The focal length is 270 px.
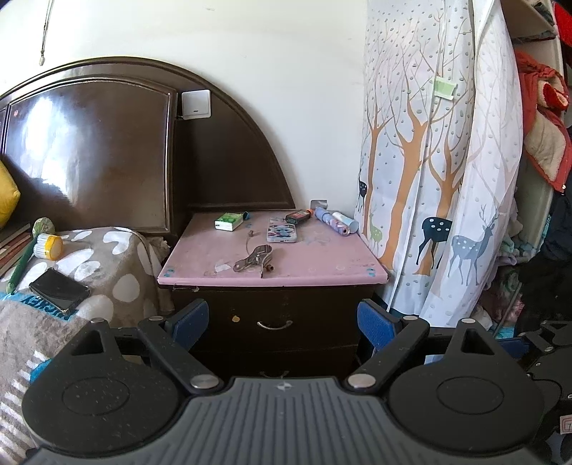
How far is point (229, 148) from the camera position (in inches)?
29.57

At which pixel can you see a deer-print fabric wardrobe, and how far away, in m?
(439,179), 0.430 m

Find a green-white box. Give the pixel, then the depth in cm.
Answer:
(228, 221), 70.5 cm

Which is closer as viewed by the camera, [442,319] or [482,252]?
[482,252]

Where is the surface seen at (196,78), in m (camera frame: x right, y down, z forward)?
(-0.248, -0.459, 0.640)

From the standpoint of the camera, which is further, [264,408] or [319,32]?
[319,32]

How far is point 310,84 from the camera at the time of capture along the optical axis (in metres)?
0.700

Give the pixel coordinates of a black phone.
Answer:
(58, 289)

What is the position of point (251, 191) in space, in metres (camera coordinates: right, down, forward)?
(-0.099, -0.146, 0.821)

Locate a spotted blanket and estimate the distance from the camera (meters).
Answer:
(107, 265), 0.476 meters

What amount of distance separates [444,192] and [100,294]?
671 mm

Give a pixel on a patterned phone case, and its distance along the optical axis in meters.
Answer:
(282, 229), 0.703 meters

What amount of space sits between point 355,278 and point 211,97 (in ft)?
2.016

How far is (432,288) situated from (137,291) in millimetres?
619

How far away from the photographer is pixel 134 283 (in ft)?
1.635

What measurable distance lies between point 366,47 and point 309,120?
0.289m

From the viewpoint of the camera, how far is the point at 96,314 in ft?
1.201

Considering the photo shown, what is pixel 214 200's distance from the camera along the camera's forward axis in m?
0.819

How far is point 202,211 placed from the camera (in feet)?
2.712

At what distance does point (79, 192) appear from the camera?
59.7cm

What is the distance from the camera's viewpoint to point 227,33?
0.601 metres

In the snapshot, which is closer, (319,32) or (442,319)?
(442,319)

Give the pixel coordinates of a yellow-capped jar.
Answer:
(47, 246)
